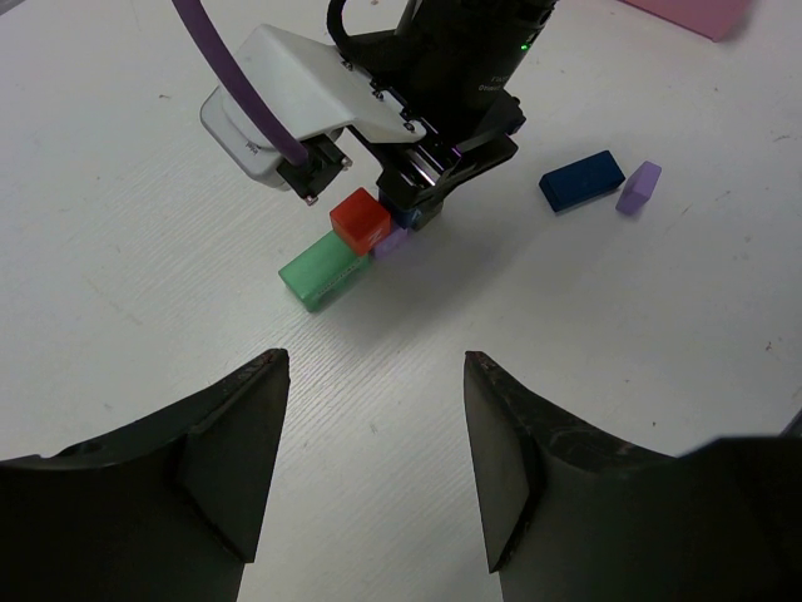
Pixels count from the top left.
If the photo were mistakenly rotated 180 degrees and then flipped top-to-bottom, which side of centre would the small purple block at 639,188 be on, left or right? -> left
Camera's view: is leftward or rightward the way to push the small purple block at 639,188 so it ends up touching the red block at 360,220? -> leftward
